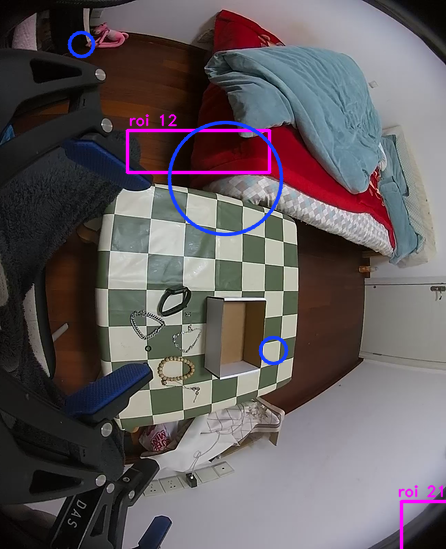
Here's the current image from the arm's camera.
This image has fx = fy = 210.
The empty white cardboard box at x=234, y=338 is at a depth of 52.2 centimeters.
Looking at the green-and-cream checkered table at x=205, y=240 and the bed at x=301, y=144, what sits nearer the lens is the green-and-cream checkered table.
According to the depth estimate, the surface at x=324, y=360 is 151.9 centimeters from the camera.
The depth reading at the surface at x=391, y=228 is 126.1 centimeters.
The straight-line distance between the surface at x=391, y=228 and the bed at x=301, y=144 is 133.7 centimeters.
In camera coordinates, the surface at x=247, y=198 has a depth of 57.8 centimeters.
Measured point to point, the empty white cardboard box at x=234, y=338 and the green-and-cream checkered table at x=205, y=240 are 25.5 centimeters apart.
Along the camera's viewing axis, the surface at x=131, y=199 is 40.1 centimeters out.
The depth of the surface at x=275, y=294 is 59.7 centimeters.
